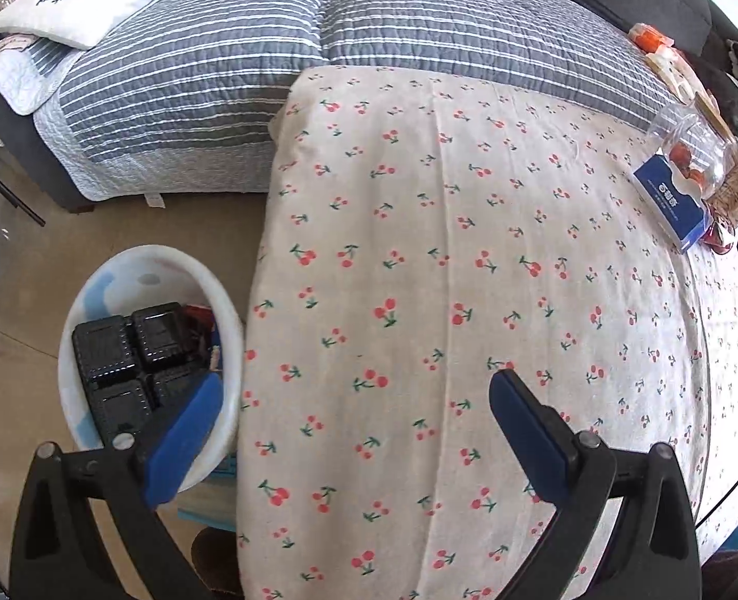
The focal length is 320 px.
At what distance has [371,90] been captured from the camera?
26.1 cm

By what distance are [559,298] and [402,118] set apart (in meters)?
0.198

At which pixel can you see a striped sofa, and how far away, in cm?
[317,60], 28.2 cm

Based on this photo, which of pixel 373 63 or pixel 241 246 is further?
pixel 241 246

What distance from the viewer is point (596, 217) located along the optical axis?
0.224 meters

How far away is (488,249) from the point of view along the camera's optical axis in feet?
0.679

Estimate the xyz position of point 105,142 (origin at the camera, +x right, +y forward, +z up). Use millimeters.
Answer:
(-438, 346, 256)

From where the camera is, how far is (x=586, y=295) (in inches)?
7.82

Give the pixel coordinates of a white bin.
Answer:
(83, 424)

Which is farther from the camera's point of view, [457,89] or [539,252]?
[457,89]

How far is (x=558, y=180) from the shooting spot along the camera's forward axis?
0.235 meters

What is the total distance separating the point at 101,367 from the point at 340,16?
44.7 cm

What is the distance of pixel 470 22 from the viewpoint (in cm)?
26.1

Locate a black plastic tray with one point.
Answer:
[125, 356]

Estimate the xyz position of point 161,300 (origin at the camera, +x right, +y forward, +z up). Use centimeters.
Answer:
(-20.2, 26.6, -0.2)

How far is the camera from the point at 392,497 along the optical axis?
15.2cm

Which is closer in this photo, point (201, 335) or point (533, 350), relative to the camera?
point (533, 350)

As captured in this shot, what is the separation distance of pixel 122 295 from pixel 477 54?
451 mm

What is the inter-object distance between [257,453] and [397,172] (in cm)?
21.6

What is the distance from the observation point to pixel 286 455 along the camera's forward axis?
0.164 meters
